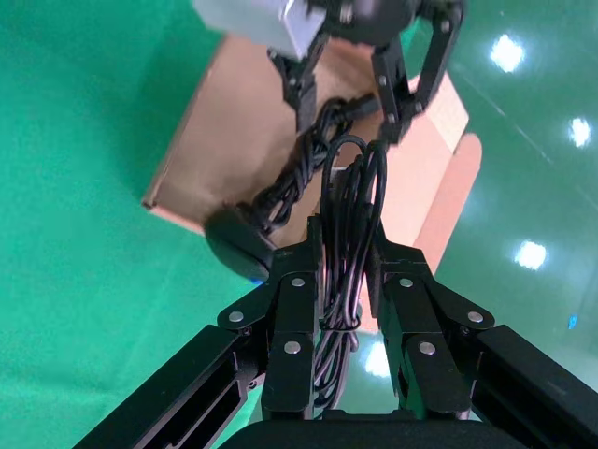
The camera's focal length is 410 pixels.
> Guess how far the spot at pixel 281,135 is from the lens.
approximately 41.9 centimeters
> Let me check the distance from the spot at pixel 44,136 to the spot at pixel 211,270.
approximately 17.9 centimeters
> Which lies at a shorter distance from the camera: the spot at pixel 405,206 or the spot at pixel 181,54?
the spot at pixel 181,54
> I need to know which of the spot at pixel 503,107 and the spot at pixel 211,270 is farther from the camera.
the spot at pixel 503,107
